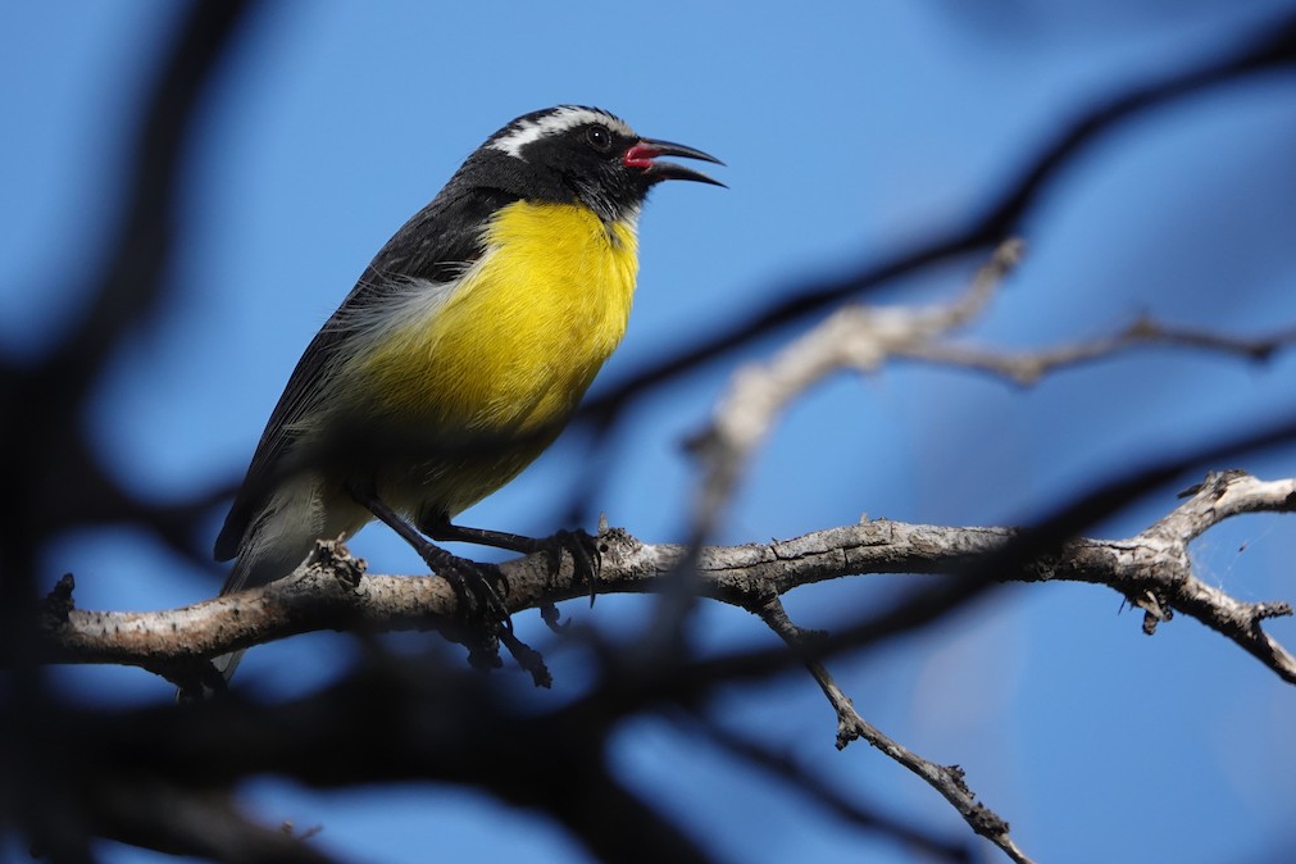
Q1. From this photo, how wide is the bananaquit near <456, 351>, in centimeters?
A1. about 3.7 cm

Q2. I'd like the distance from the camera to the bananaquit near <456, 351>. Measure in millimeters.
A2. about 325 mm

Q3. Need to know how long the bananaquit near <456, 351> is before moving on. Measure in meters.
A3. about 0.100 m

